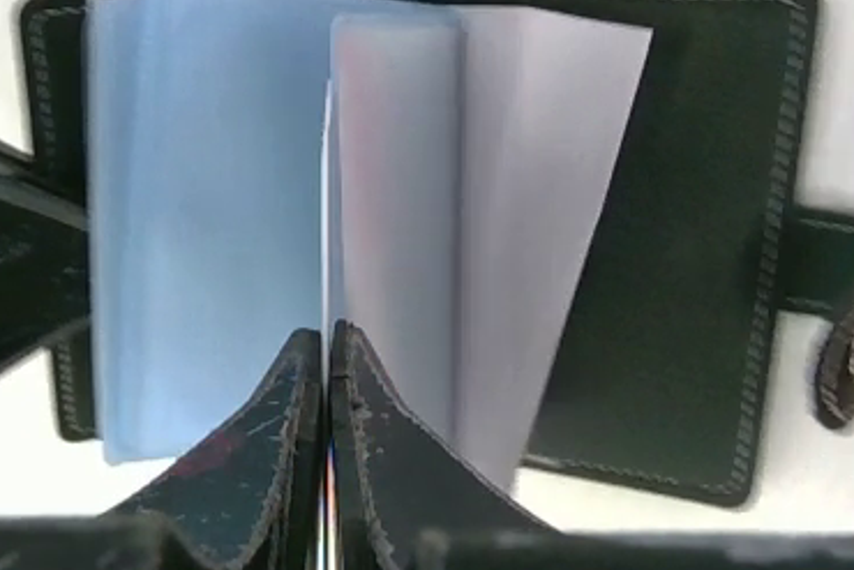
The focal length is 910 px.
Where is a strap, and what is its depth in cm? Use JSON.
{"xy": [838, 261], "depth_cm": 17.0}
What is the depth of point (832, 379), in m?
0.173
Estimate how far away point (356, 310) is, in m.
0.161
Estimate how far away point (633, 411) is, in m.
0.190
